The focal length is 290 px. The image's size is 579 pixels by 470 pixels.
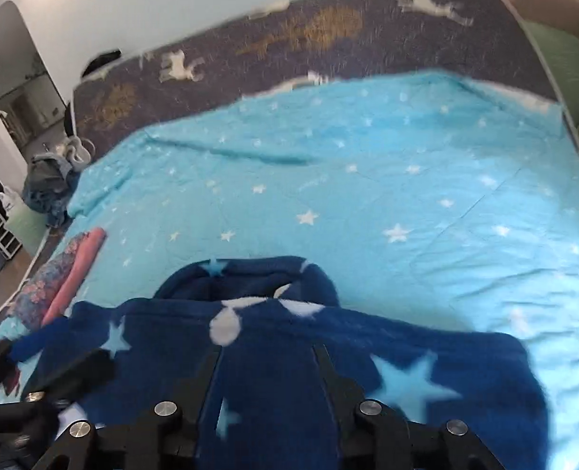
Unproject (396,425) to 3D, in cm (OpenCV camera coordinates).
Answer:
(3.0, 4.9, 6.2)

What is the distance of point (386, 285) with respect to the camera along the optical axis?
0.816 ft

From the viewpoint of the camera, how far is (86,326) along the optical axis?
0.22 m

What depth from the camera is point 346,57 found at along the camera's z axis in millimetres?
739

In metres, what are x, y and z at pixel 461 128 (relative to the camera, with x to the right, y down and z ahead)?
(0.403, -0.265, 0.575)

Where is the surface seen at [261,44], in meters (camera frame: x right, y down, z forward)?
(-0.082, -0.669, 0.864)

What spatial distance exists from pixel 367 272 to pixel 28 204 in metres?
1.37

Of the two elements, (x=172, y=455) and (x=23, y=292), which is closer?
(x=172, y=455)

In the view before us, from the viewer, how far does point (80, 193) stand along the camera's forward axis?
36.53 inches

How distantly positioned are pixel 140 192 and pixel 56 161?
0.61 metres

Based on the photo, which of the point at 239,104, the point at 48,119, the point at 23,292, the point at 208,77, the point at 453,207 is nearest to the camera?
the point at 453,207

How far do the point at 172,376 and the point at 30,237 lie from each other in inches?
51.07

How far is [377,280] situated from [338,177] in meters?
0.20

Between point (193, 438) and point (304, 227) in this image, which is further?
point (304, 227)

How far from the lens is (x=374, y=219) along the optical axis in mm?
323

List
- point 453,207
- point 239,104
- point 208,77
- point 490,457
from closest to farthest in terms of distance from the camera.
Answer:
point 490,457
point 453,207
point 239,104
point 208,77

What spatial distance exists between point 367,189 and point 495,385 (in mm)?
292

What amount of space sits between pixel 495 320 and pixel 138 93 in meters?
1.34

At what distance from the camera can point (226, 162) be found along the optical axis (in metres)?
0.71

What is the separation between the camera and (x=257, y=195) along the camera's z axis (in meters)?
0.43

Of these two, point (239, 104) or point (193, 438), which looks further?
point (239, 104)

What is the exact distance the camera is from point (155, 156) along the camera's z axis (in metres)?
0.86

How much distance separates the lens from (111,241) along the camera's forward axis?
528 millimetres
